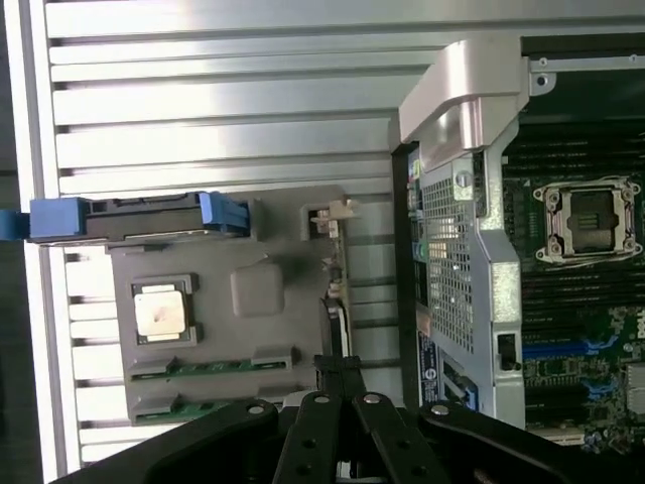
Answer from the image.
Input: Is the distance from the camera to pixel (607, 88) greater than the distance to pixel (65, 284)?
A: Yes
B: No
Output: B
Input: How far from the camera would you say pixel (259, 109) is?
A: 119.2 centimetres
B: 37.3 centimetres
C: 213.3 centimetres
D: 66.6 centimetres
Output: B
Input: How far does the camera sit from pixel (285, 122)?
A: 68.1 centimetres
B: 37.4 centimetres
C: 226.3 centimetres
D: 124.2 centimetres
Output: B
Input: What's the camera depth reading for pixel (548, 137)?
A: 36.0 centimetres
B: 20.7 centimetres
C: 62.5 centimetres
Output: A
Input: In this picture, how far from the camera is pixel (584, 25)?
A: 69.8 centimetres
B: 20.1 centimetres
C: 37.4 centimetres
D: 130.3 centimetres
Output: C
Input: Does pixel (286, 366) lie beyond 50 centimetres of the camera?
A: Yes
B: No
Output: B
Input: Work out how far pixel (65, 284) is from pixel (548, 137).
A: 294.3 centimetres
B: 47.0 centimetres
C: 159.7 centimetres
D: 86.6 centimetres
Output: B
